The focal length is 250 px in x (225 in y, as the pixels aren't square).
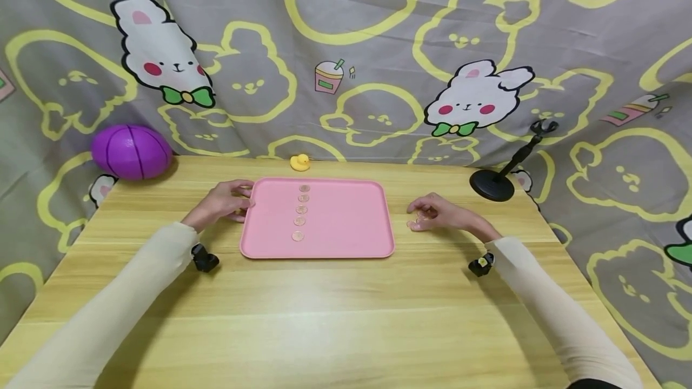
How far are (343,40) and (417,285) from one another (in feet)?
1.668

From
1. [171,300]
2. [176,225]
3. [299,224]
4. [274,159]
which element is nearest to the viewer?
[176,225]

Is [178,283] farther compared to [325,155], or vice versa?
[325,155]

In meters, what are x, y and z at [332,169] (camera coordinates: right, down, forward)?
(-0.035, -0.076, 0.659)

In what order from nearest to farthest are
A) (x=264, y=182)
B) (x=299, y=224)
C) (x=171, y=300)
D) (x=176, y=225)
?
(x=176, y=225) → (x=171, y=300) → (x=299, y=224) → (x=264, y=182)

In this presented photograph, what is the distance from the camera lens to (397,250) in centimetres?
52.2

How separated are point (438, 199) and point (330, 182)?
0.255m

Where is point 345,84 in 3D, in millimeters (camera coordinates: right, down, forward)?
(-2, -242, 491)

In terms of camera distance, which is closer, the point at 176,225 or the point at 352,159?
the point at 176,225

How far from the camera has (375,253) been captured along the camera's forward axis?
50.6cm

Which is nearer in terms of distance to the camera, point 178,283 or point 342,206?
point 178,283

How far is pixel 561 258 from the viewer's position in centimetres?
55.5

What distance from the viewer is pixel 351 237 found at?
524mm

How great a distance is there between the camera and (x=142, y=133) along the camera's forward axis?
0.486 meters

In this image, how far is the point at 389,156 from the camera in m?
0.672

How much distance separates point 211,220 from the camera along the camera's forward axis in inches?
16.66

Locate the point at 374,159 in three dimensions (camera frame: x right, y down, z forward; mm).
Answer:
(77, -107, 683)

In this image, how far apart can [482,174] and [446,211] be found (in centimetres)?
25.9

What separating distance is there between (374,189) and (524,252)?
0.323 metres

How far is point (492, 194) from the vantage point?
65.1 cm

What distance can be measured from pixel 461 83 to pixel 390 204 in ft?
1.051

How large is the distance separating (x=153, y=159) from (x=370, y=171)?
0.481 m

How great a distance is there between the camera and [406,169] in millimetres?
692
